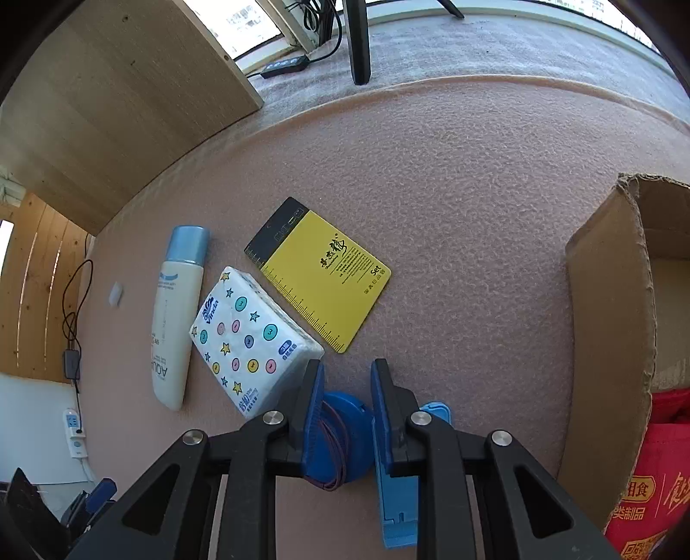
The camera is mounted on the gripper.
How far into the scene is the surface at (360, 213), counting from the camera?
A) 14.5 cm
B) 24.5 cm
A) 14.5 cm

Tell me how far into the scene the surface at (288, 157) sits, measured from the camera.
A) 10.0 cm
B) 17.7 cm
B) 17.7 cm

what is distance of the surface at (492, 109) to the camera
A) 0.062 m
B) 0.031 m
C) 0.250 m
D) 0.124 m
D) 0.124 m

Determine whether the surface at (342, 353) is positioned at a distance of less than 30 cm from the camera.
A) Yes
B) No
A) Yes

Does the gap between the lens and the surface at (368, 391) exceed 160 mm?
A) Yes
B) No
B) No

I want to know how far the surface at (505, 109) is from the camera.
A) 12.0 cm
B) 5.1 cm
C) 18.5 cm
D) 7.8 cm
A) 12.0 cm

